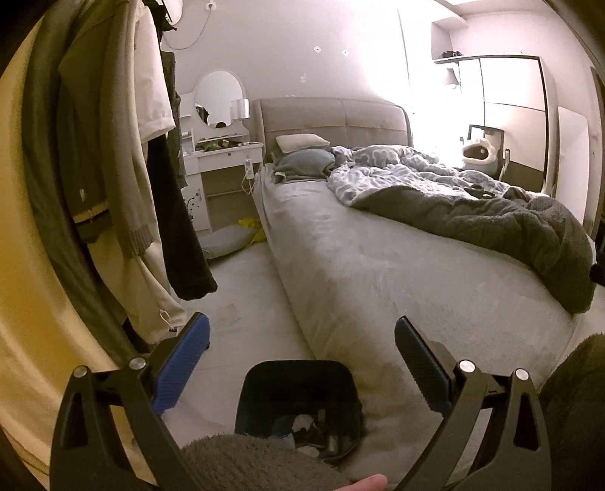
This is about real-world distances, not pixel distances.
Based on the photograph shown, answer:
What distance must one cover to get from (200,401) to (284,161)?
1.359 m

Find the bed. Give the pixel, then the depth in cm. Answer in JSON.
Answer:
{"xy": [378, 264], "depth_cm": 47.1}

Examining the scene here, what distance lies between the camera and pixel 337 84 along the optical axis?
1.746 metres

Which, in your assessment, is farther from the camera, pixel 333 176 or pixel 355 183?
pixel 333 176

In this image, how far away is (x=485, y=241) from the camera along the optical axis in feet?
1.527

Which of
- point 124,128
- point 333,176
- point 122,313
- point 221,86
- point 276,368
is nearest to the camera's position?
point 124,128

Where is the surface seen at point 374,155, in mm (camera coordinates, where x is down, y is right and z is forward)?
(-679, 536, 1523)

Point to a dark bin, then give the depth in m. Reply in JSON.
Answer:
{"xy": [299, 400], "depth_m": 0.510}

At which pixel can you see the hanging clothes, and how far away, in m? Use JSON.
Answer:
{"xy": [114, 170], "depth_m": 0.281}

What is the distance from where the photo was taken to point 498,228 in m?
0.432

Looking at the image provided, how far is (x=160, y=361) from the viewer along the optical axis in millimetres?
67

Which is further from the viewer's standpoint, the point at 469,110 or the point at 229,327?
the point at 469,110

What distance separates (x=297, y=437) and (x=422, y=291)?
49.5cm

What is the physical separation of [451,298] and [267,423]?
0.544m

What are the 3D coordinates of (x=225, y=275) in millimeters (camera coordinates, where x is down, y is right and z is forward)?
(146, -425, 1258)

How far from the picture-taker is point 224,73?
145.1 centimetres

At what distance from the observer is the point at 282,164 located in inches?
54.84

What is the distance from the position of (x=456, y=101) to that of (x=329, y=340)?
278.3 centimetres

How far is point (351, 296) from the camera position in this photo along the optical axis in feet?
1.397

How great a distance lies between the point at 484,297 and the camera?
328 millimetres
